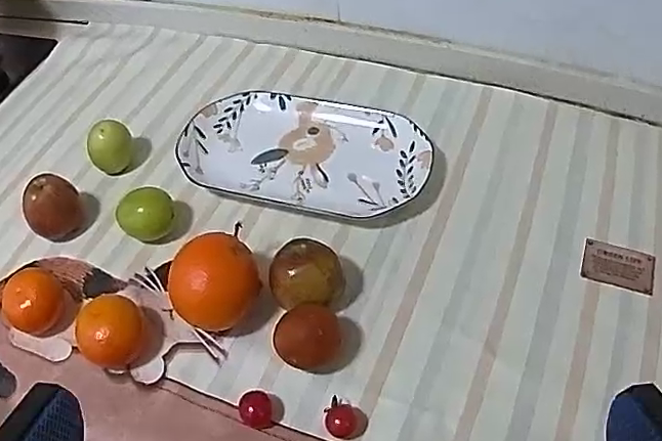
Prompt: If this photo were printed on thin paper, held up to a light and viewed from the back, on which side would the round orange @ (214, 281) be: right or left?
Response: Right

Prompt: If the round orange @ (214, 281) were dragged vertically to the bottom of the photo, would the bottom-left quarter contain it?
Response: Yes

